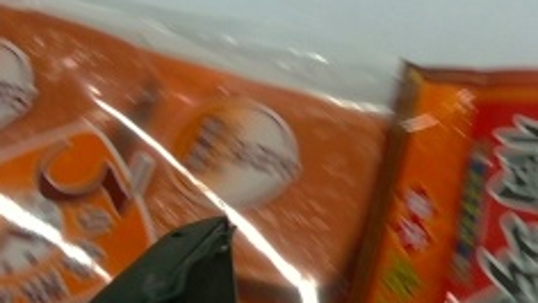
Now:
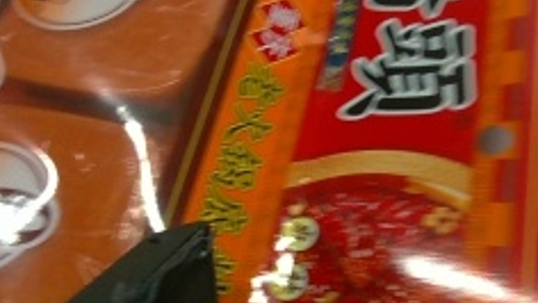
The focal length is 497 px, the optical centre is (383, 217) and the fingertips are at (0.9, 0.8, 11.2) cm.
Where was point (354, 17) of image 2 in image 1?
[479, 205]
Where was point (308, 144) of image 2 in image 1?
out of view
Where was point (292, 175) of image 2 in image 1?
out of view
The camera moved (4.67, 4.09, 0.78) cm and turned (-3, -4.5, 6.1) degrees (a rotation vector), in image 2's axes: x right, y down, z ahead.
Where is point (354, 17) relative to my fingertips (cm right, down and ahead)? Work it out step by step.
Same point in image 1: (479, 205)
Lens distortion: small
Corrected for the turn = (479, 205) rotated by (3, 4.5, -6.1) degrees = (517, 166)
Parallax in x = 517 - 354 = 163 px
Pixels from centre = 517 - 383 = 134 px
Depth = (focal length · move right - pixels from centre · move ahead) / parallax = (497 · 4.67 - 134 · 0.78) / 163 = (2320.99 - 104.52) / 163 = 2216.47 / 163 = 13.6 cm
Right of the camera = (x - centre x) · depth / focal length = (354 - 383) · 13.6 / 497 = -0.8 cm
Down from the camera = (y - centre y) · depth / focal length = (17 - 217) · 13.6 / 497 = -5.5 cm
Offset = (right, down, depth) - fingertips = (-0.8, -5.5, 13.6) - (0.9, 0.8, 11.2) = (-1.7, -6.3, 2.4) cm
Between the fingers? no
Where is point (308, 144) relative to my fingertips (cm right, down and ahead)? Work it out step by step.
Same point in image 1: out of view, so can't triangulate
Depth ≈ 12.2 cm
Right of the camera = (x - centre x) · depth / focal length = (308 - 383) · 12.2 / 497 = -1.8 cm
Down from the camera = (y - centre y) · depth / focal length = (144 - 217) · 12.2 / 497 = -1.8 cm
Offset = (right, down, depth) - fingertips = (-1.8, -1.8, 12.2) - (0.9, 0.8, 11.2) = (-2.7, -2.6, 1.0) cm
Between the fingers? no
